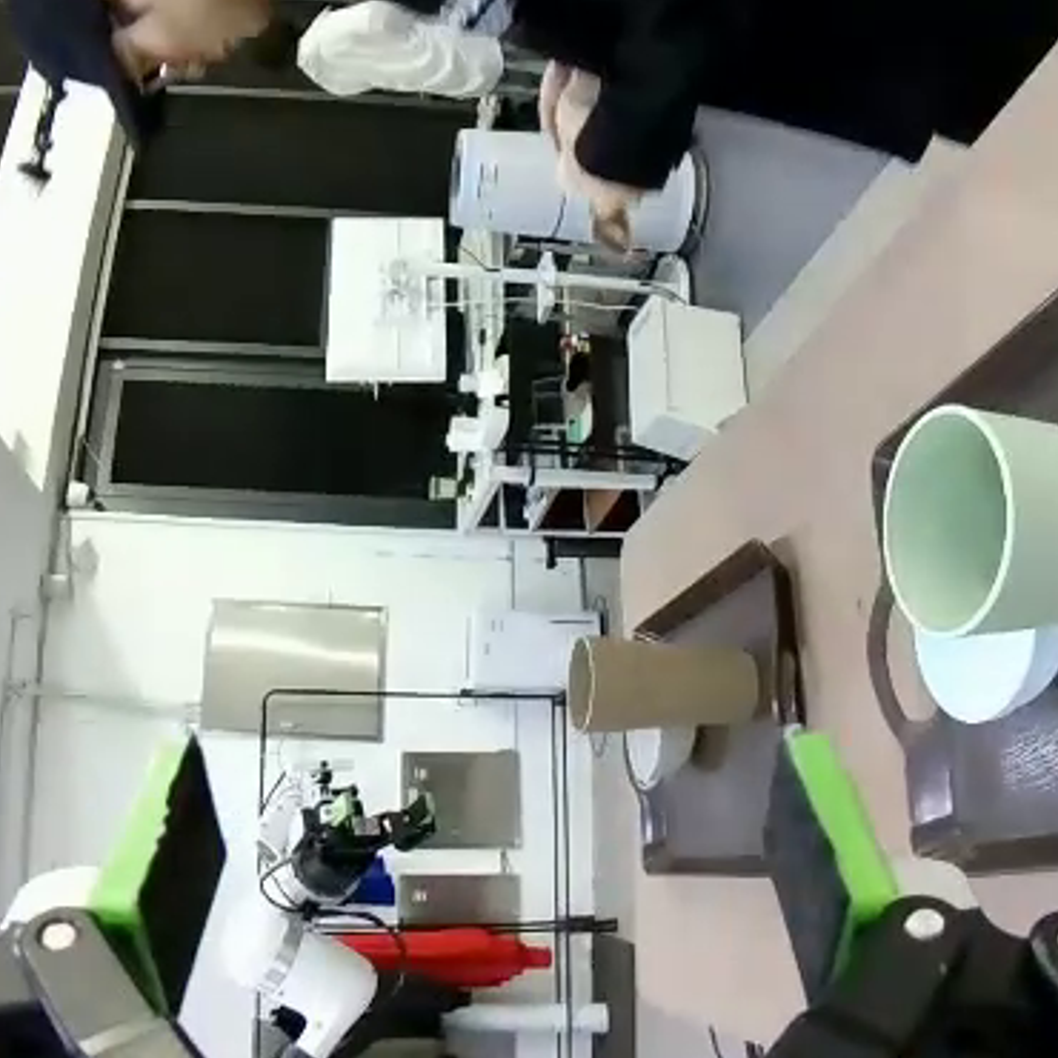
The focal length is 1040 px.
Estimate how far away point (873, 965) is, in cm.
8.7
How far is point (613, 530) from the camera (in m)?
3.980
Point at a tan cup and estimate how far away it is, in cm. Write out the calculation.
Position in the image: (630, 684)
Edge pixels: (664, 644), (664, 724)
Span in the image = 724 - 644 = 80 px
Physical span ≈ 6.9 cm
Depth = focal length · physical span / span in the image = 1040 · 6.9 / 80 = 89.7 cm
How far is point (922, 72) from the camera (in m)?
0.798
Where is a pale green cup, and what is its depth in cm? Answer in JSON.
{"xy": [1019, 521], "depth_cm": 31.5}
